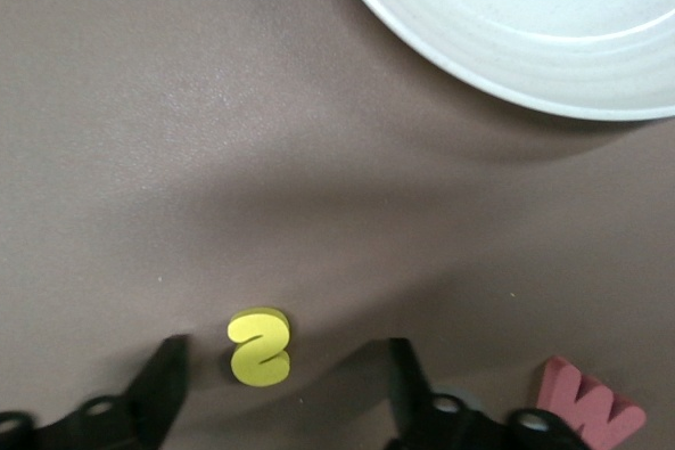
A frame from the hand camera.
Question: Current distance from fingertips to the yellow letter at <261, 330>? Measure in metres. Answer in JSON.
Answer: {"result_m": 0.027}

